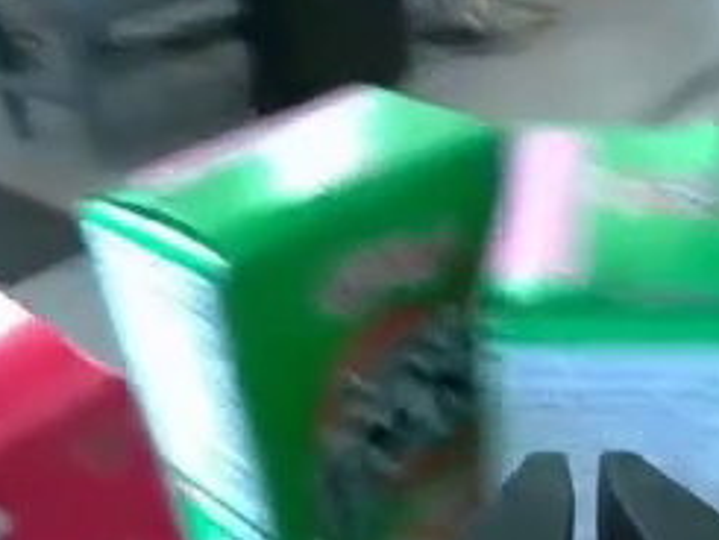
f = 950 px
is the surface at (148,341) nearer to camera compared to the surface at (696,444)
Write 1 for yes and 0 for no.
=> 0
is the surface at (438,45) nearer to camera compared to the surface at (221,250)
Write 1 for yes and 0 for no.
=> 0
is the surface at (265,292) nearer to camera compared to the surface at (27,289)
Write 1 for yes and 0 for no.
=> 1
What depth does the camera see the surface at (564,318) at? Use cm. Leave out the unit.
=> 12.6
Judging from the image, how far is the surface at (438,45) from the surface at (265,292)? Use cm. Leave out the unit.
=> 434.5
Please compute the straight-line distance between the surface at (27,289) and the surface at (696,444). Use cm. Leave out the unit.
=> 256.1
